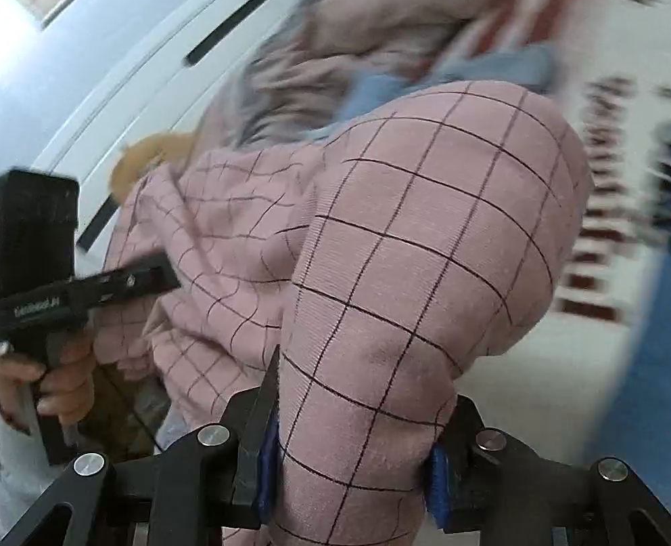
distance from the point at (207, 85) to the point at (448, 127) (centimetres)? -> Somewhere around 165.6 cm.
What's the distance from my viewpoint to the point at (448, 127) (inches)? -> About 3.6 in.
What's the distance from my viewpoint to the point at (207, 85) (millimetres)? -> Somewhere near 1489 mm.
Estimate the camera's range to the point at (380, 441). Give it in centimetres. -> 8.0 cm from the camera.
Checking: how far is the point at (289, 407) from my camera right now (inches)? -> That's 3.4 in.
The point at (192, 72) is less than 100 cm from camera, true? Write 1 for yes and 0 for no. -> 0
